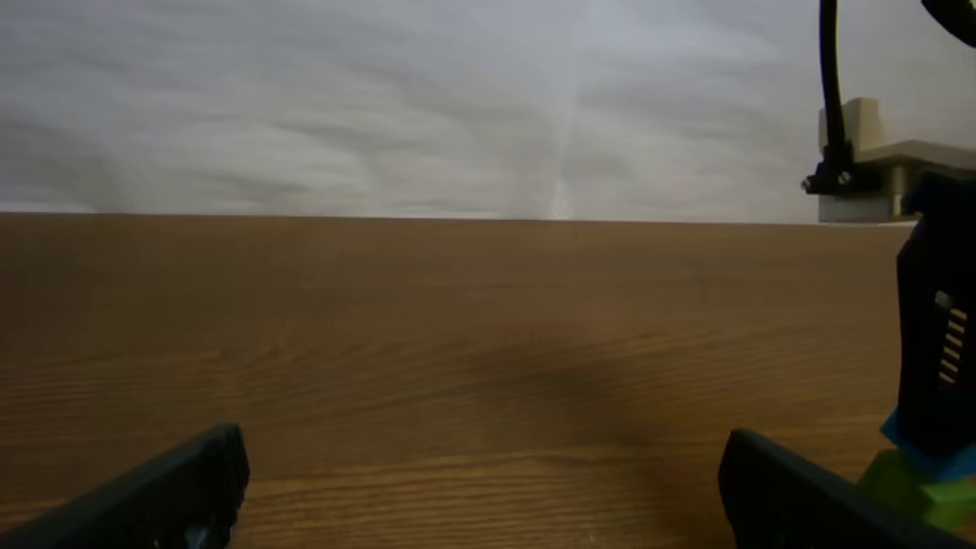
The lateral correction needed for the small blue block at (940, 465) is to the right.
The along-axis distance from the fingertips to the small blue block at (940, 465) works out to 90 millimeters.
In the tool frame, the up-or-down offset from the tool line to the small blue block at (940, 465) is 88 millimeters down.
